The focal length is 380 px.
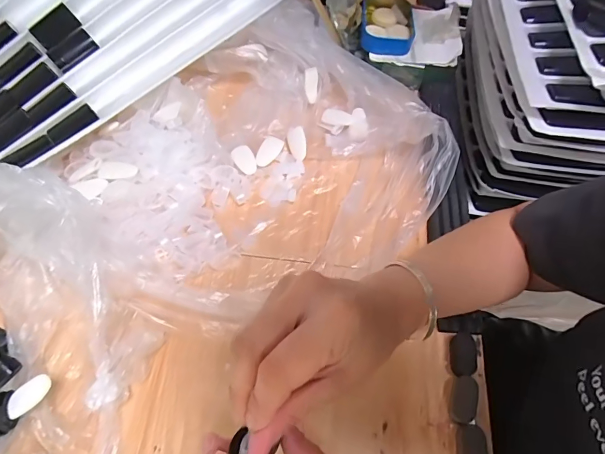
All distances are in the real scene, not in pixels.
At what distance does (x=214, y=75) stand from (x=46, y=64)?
21.0 cm

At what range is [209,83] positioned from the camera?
0.543m

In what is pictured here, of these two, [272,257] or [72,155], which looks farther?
[72,155]

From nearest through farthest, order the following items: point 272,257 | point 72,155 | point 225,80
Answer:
1. point 272,257
2. point 72,155
3. point 225,80

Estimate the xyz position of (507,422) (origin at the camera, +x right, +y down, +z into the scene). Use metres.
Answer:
(0.208, 0.200, 0.385)

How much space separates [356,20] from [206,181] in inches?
12.34

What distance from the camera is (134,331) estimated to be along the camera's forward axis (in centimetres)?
34.9

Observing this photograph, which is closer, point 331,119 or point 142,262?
point 142,262

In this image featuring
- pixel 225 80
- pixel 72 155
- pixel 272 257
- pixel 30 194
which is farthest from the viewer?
pixel 225 80

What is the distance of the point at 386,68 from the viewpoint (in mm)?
511

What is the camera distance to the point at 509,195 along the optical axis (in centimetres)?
49.4

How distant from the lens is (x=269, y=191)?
444 millimetres

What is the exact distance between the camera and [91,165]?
43.7cm

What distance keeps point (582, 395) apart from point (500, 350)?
0.489 ft

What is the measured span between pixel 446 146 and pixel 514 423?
0.968 ft

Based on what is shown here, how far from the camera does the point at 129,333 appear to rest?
1.140 feet

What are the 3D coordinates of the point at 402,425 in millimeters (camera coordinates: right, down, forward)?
(87, 172, 327)

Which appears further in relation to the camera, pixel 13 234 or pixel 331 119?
pixel 331 119

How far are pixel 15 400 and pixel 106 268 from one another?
125mm

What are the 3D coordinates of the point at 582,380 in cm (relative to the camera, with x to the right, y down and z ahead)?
(19.9, 10.9, 27.0)

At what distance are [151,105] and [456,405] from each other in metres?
0.481

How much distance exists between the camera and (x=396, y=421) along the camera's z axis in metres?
0.329

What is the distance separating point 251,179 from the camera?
44.8cm
